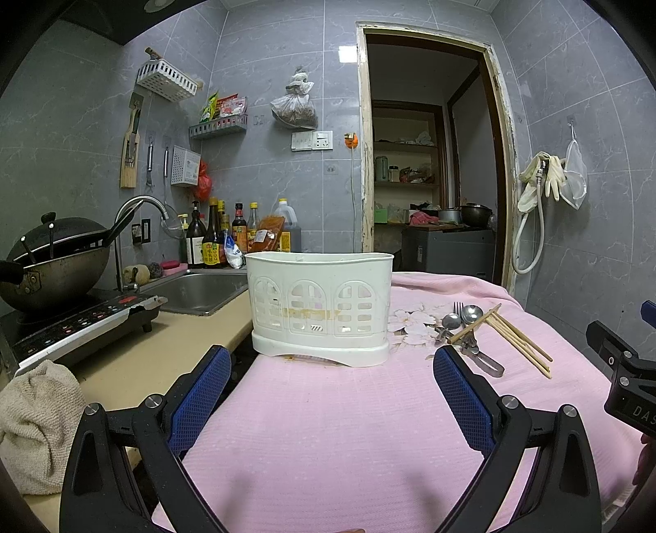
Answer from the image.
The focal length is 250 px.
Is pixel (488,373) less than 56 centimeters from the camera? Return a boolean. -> True
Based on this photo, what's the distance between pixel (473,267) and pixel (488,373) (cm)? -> Around 133.2 centimeters.
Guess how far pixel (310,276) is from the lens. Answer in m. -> Looks like 0.274 meters.
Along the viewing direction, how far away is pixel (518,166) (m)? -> That's 0.857 meters.
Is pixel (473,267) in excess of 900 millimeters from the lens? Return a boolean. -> True
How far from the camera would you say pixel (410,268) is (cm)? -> Its depth is about 165.5 centimeters.
